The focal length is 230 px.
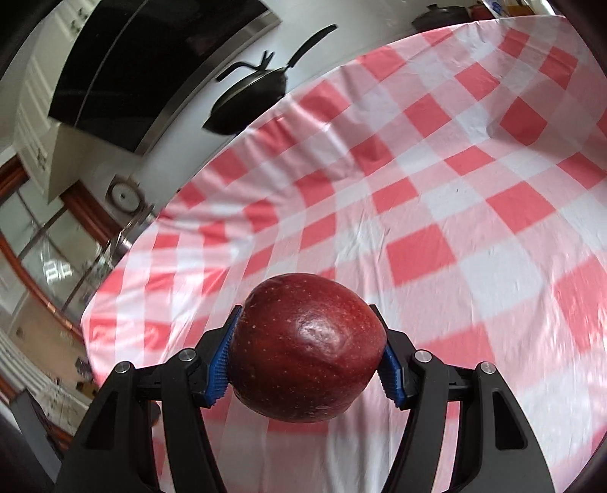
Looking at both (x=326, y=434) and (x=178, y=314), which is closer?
(x=326, y=434)

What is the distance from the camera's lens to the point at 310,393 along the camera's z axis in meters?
0.071

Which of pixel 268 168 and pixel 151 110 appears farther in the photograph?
pixel 151 110

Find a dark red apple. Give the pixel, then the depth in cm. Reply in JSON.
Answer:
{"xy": [305, 348], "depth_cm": 7.3}

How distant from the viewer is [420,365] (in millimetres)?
70

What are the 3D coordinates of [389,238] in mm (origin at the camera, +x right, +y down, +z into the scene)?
(84, -14, 223)

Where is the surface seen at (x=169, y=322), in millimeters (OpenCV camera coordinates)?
(-245, 126, 356)

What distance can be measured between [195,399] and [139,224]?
1.199 metres

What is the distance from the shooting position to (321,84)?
0.274m

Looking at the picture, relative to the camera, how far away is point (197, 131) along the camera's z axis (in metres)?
0.870

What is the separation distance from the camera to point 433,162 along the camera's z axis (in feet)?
0.861

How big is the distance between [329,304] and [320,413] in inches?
1.77

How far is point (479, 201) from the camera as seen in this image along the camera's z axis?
0.569ft

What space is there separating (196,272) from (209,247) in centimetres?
5.8

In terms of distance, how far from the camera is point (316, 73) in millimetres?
701

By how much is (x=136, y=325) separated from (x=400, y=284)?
420mm

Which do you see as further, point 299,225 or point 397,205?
point 299,225

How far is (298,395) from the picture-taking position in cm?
7.1
